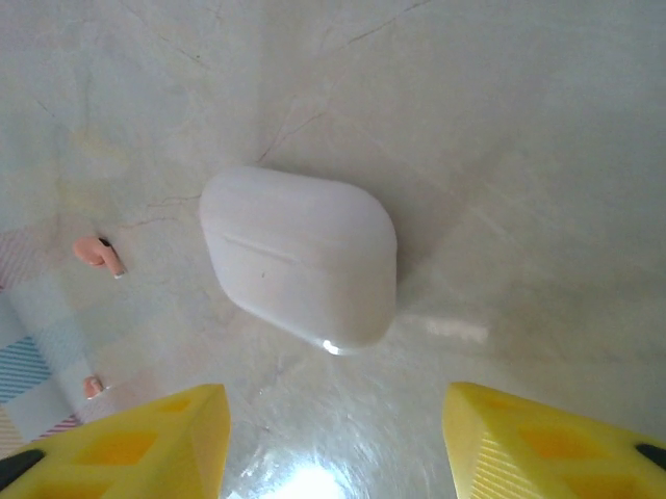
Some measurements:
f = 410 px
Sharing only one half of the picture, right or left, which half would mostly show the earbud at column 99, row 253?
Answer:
left
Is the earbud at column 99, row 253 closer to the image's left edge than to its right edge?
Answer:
yes
